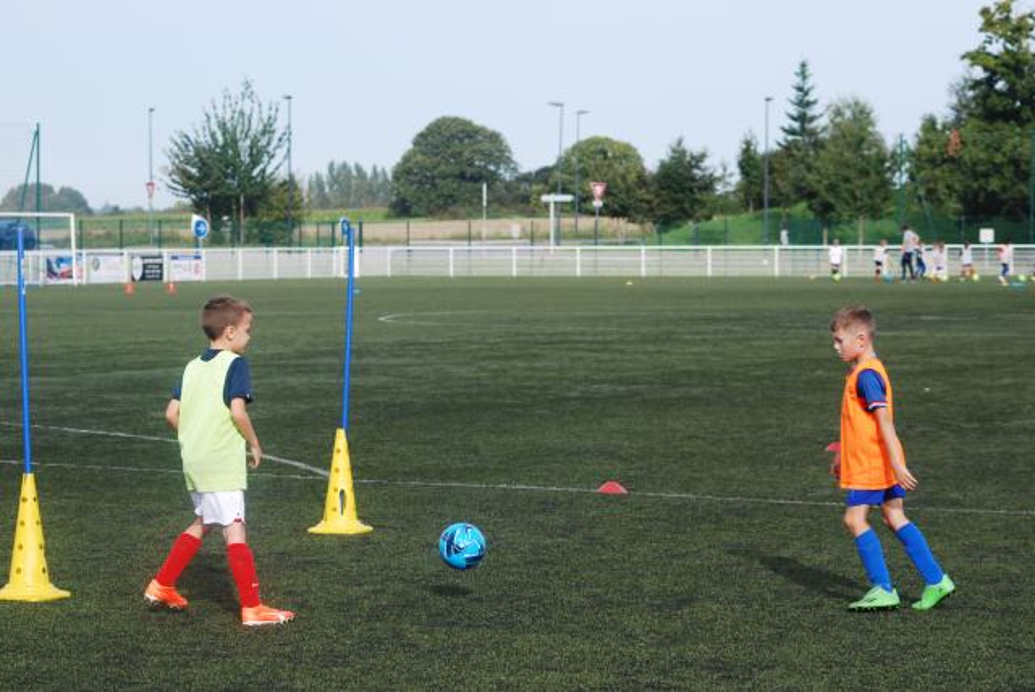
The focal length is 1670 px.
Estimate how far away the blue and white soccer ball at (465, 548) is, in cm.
817.2
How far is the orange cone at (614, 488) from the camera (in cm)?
1132.0
